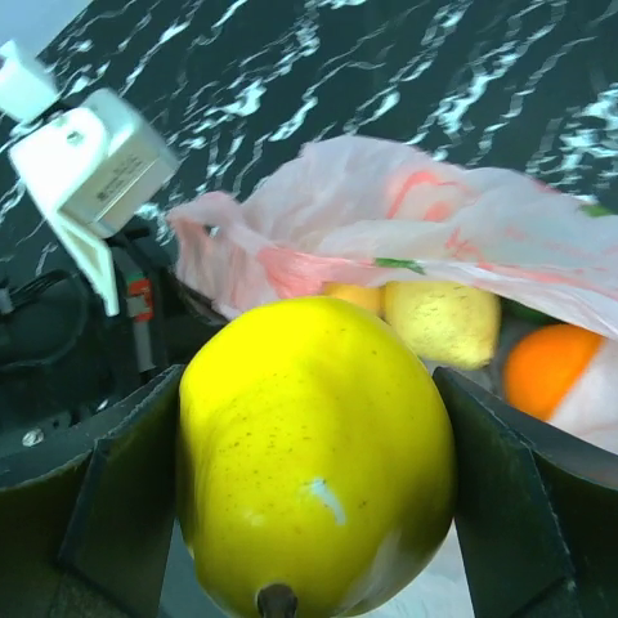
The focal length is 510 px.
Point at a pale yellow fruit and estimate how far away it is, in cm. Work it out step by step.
Pixel: (443, 322)
Opposite edges: (383, 307), (497, 335)
Size in pixels = √((497 − 383)² + (335 − 307)²) = 117 px
True size ≈ 7.2 cm
Depth = focal length × true size / size in pixels = 510 × 7.2 / 117 = 31.4 cm
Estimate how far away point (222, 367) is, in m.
0.108
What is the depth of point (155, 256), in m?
0.218
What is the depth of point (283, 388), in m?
0.097
